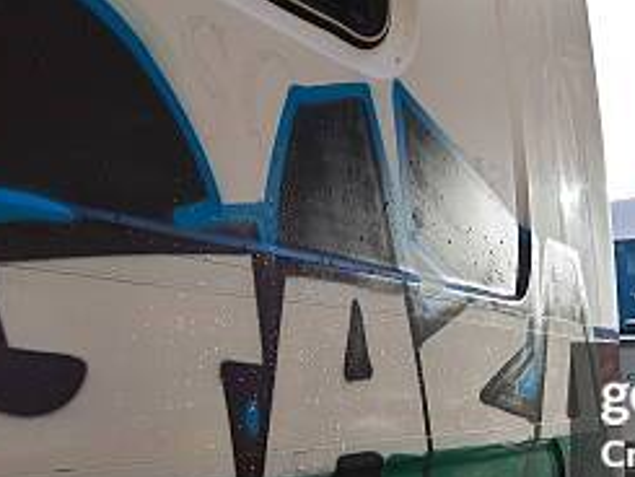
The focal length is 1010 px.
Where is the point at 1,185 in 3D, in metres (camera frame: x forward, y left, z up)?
(1.11, 0.33, 0.06)

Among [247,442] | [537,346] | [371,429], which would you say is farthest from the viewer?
[537,346]

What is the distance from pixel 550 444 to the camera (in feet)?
7.83

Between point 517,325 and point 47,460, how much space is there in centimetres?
133

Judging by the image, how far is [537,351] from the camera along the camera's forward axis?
2334 millimetres

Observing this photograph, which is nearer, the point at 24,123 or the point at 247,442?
the point at 24,123

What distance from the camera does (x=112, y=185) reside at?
1237 millimetres

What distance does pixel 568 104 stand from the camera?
2.80 metres

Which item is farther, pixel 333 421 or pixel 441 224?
pixel 441 224

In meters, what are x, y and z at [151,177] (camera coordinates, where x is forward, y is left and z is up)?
(1.30, 0.20, 0.08)

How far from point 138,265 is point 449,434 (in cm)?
85

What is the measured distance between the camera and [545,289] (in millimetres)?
2422

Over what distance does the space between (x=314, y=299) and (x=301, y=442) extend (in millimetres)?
215

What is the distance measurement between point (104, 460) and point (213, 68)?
0.56 meters

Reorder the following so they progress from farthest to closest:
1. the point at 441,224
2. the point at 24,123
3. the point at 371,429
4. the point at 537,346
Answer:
the point at 537,346, the point at 441,224, the point at 371,429, the point at 24,123

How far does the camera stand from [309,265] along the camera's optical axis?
1.55 meters

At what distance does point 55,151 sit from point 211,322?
1.00 ft

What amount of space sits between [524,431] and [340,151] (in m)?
0.91

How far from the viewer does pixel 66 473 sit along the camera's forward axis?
1132 millimetres

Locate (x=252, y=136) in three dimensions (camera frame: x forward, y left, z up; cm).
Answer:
(147, 9, 15)

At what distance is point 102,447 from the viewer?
3.86 feet

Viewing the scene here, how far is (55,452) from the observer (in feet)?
3.68
